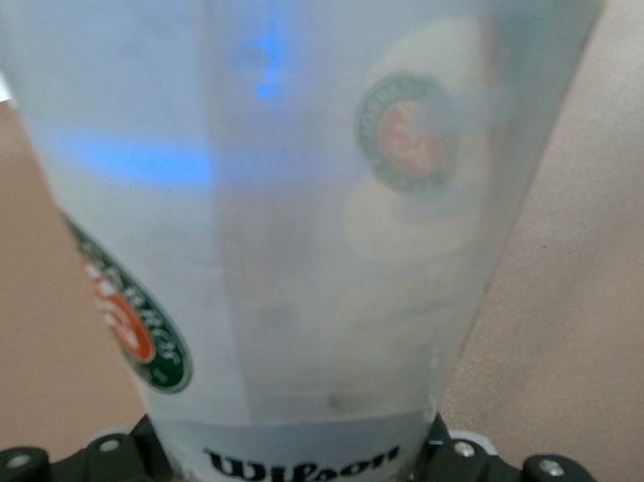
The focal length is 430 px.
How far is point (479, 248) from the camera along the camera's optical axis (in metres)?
0.110

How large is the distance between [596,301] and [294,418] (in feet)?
0.672

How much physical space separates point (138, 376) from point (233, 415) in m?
0.019

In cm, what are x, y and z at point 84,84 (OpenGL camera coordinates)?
(-2.5, 1.6, -4.6)

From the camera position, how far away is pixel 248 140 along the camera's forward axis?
4.7 cm

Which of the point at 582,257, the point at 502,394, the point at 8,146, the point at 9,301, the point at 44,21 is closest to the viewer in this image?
the point at 44,21

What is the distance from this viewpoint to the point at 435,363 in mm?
102

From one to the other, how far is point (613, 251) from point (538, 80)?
187 mm

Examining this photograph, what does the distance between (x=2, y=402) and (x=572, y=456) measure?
227mm

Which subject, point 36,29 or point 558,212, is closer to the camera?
point 36,29

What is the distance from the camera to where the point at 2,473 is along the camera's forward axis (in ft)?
0.318

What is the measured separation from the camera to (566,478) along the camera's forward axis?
0.095 metres

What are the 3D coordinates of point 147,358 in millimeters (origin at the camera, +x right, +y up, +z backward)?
(-26, -18, -65)

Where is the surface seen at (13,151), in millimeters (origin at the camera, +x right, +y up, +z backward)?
(-219, 64, -309)

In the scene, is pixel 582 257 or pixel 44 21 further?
pixel 582 257

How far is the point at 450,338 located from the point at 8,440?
17.0 centimetres

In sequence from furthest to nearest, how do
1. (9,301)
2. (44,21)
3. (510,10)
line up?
(9,301) > (510,10) > (44,21)

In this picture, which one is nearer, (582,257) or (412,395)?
(412,395)

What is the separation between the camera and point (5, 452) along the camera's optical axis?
0.339ft

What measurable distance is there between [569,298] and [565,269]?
2.0 cm

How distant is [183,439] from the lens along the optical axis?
7.8cm

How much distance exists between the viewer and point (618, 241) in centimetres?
24.5

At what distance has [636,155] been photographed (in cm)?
31.0
